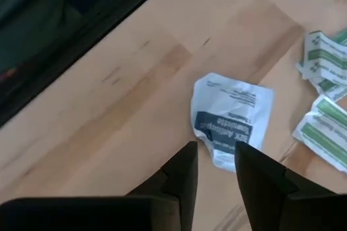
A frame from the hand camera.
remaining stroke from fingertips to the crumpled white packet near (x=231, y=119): 0.023 m.
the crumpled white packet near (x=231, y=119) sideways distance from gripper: Right 0.009 m.
